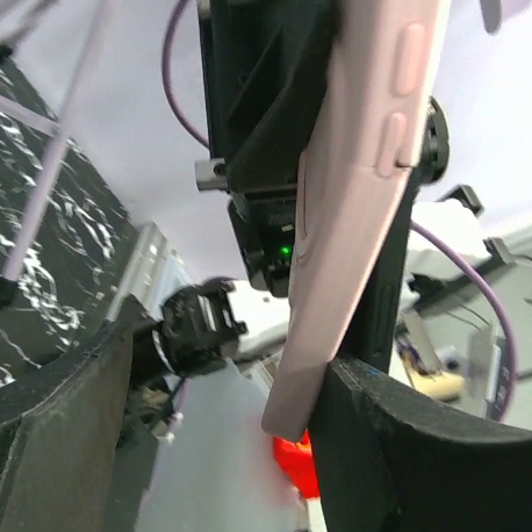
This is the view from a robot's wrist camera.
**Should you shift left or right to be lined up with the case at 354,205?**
right

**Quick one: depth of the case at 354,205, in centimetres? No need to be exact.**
9 centimeters

